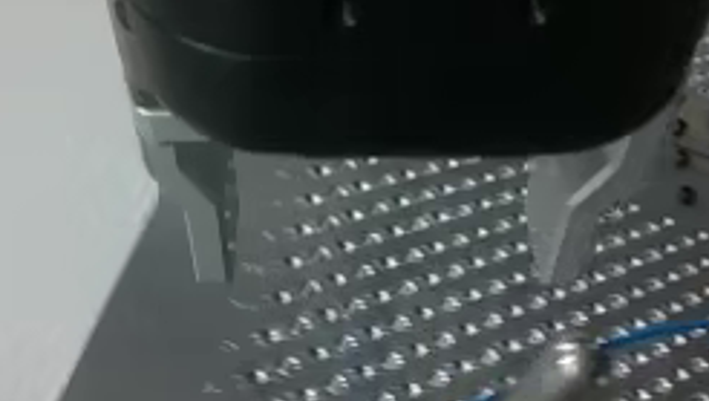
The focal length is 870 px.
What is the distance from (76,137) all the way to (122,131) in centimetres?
2.1

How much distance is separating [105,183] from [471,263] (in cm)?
16.9

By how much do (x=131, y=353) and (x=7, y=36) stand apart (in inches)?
7.68

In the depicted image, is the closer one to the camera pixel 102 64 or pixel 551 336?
pixel 551 336

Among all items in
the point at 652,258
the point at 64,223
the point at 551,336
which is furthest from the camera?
the point at 652,258

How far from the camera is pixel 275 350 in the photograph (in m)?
0.337

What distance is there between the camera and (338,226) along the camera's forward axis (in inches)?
15.41

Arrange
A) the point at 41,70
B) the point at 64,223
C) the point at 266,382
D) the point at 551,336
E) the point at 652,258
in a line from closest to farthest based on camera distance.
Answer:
1. the point at 266,382
2. the point at 64,223
3. the point at 551,336
4. the point at 41,70
5. the point at 652,258

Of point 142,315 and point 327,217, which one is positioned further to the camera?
point 327,217

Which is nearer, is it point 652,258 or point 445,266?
point 445,266

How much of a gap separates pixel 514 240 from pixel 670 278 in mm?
86

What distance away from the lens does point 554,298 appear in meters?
0.404

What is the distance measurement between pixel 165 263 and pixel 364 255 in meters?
0.088

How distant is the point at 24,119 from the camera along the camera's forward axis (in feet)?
1.269

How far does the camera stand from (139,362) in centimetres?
31.5

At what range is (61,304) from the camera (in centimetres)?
32.4

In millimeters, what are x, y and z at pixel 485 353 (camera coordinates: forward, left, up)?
(372, -56, -65)

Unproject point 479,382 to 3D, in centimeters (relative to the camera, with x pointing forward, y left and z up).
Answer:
(35.9, -5.1, -7.5)

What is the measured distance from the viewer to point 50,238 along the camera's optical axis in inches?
13.57

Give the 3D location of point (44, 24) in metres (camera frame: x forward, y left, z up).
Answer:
(0.440, 0.156, 0.089)

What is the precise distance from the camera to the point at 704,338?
1.375 feet

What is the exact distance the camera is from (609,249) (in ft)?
1.447

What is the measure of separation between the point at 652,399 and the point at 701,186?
0.540ft
